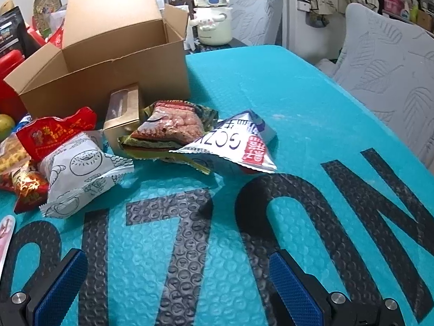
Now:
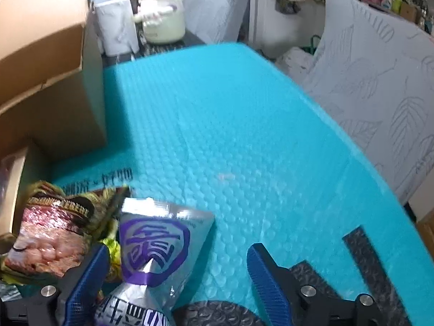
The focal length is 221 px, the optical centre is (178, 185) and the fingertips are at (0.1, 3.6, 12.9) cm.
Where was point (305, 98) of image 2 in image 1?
[329, 80]
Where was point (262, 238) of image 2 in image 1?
[307, 146]
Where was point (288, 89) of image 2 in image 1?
[317, 74]
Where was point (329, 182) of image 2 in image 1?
[348, 124]
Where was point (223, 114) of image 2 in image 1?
[273, 86]
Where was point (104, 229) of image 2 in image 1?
[209, 123]
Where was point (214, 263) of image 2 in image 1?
[278, 154]
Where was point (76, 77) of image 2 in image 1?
[175, 45]
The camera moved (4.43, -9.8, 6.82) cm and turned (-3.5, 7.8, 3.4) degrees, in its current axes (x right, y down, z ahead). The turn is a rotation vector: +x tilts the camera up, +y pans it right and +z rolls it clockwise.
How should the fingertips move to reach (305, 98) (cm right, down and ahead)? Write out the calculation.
Match in image 1: (329, 80)
Lens distortion: too large to triangulate
Depth by eye ≈ 22.3 cm
Right of the camera ≈ 15.7 cm
Down from the camera ≈ -10.7 cm
Offset = (right, down, depth) - fingertips = (15.7, -10.7, 22.3) - (0.1, 3.6, 12.9) = (15.6, -14.3, 9.4) cm
Would the fingertips close on that exact spot? no
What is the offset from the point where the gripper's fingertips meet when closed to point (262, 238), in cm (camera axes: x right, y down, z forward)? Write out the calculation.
Match in image 1: (307, 146)
Lens distortion: too large to triangulate
Depth by eye ≈ 14.3 cm
Right of the camera ≈ 5.9 cm
Down from the camera ≈ 3.7 cm
Offset = (right, down, depth) - fingertips = (5.9, 3.7, 14.3) - (0.1, 3.6, 12.9) = (5.8, 0.1, 1.4) cm
Would the fingertips close on that exact spot? no
